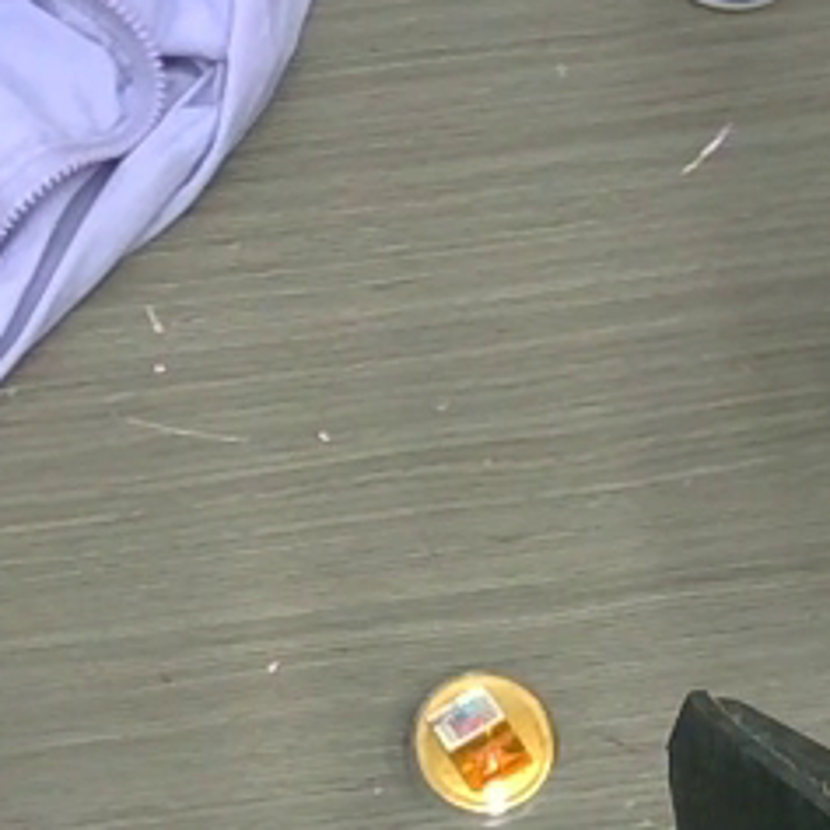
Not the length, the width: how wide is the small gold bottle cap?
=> 3.6 cm
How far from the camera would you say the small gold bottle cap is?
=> 36.0 cm
